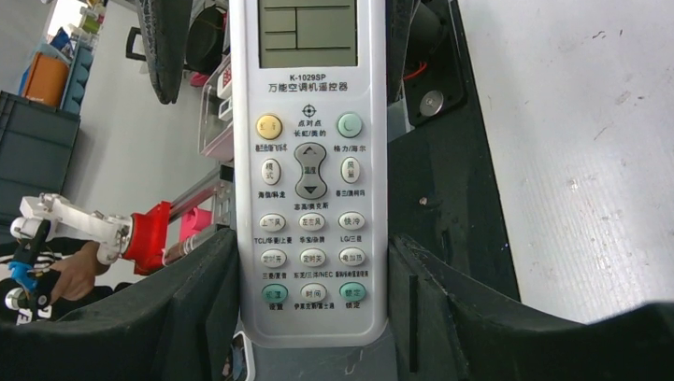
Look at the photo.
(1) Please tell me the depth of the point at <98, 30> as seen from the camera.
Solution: About 2.49 meters
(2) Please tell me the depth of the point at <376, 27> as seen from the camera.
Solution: About 0.13 meters
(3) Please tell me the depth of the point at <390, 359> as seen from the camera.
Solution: About 0.41 meters
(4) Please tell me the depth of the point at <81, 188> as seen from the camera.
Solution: About 2.17 meters
